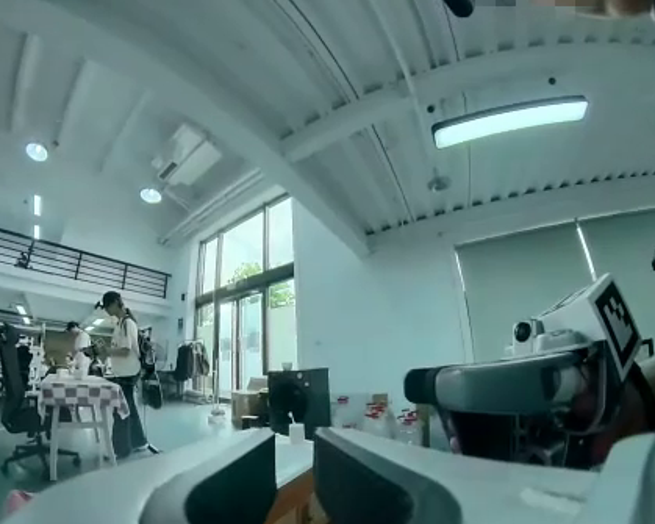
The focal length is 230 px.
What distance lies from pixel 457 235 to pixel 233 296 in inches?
172.60

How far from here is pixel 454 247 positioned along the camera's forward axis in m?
2.99

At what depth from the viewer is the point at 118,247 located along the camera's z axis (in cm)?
490.1

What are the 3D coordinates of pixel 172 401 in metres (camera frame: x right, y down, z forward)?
(-3.626, 3.171, 4.122)

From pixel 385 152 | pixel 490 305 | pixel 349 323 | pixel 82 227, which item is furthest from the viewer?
pixel 82 227

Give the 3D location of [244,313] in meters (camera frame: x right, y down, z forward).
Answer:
(-1.777, 1.080, 4.745)

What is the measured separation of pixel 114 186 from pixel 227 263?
4.08 meters

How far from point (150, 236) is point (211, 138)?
3.67 metres

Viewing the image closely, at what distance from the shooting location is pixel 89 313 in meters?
4.39

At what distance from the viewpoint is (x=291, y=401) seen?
2.25 meters

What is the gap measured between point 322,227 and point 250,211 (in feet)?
8.00

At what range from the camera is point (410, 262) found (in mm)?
3152

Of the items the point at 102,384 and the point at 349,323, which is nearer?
the point at 102,384

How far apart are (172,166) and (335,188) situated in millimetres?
3765

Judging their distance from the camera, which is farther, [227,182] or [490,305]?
[227,182]

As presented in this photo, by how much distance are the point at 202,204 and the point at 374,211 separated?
4377mm

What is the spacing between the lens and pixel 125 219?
17.045ft

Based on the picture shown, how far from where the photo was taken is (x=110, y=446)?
3.114 feet

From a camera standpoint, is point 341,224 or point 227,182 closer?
point 341,224

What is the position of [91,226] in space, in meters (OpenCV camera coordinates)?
(-5.900, -1.281, 4.363)

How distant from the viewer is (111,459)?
2.996 ft

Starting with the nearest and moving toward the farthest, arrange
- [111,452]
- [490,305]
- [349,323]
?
[111,452] → [490,305] → [349,323]

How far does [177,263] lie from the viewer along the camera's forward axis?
6.11m
